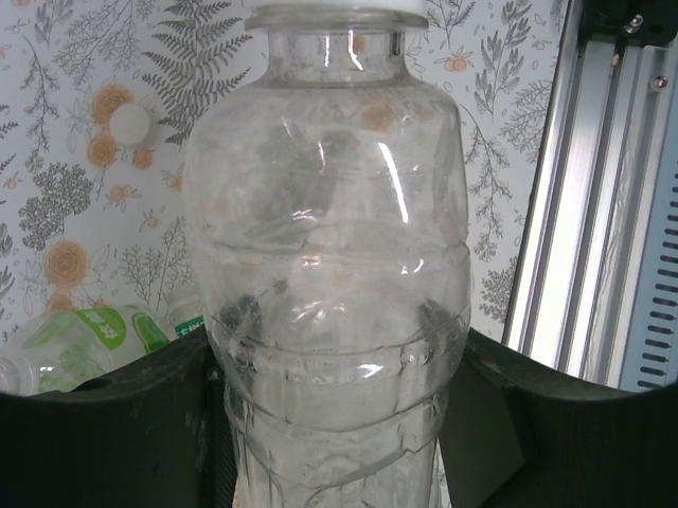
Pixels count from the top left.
Question: Which object lies further away from the lens, the labelled bottle located at 86,339 or the aluminium rail located at 593,212?
A) the aluminium rail
B) the labelled bottle
Answer: A)

Question: Camera-to-spot at 299,271 range?
A) 6.4 centimetres
B) 9.8 centimetres
Answer: A)

Question: I need to know which of the spot at 653,418 and the spot at 514,358 is farther from the camera.
A) the spot at 653,418
B) the spot at 514,358
Answer: B)

Question: what is distance of the spot at 288,367 to the camera
A) 1.3 centimetres
B) 13.7 centimetres
C) 6.2 centimetres
D) 2.8 centimetres
Answer: C)

Question: how far is it the spot at 641,339 to the labelled bottle located at 86,339
A) 39.8 centimetres
B) 66.7 centimetres
Answer: A)

Question: Report the depth value at the spot at 641,339.
A) 32.1 centimetres
B) 127.2 centimetres
C) 63.9 centimetres
Answer: A)

Question: I need to know: is the spot at 154,359 over 4 centimetres from the camera?
A) No
B) Yes
Answer: B)

Question: how far is the aluminium rail located at 593,212 from the spot at 150,143 in real life
A) 37.8 centimetres
B) 82.5 centimetres
Answer: A)

